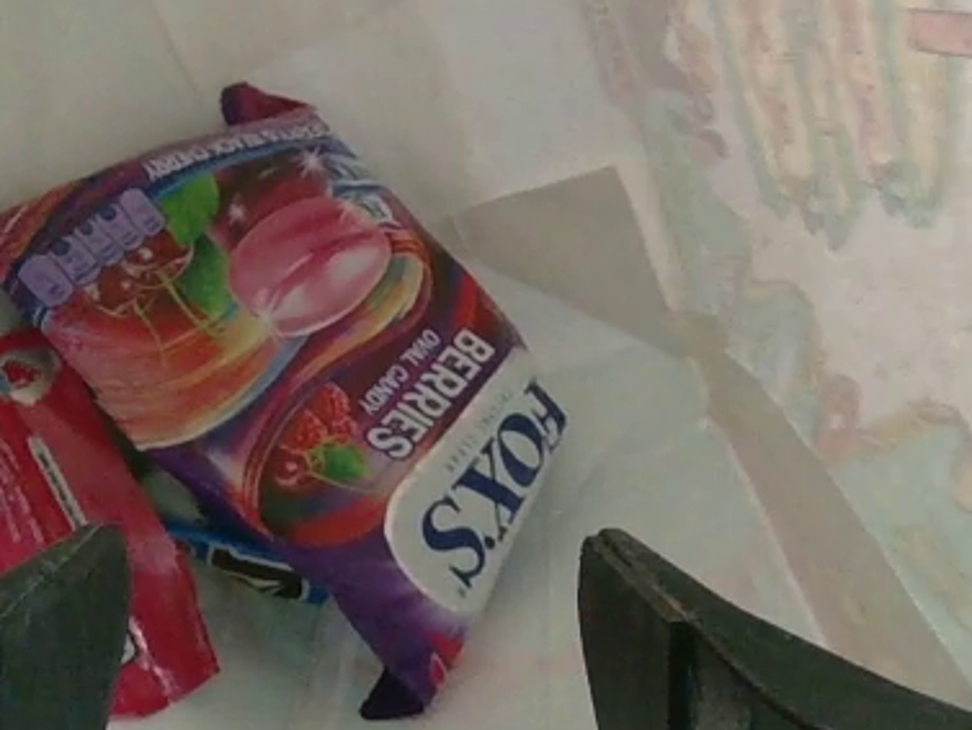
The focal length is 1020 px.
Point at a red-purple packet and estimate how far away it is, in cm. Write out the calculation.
Pixel: (253, 305)
Opposite edges: (124, 162), (494, 582)
Apparent size = √((494 − 124)² + (582 − 162)²) = 560 px
Physical size ≈ 14.3 cm
Distance = focal length × physical size / apparent size = 1020 × 14.3 / 560 = 26.0 cm
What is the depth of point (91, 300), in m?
0.238
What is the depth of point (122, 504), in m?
0.230
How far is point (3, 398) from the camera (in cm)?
21.9
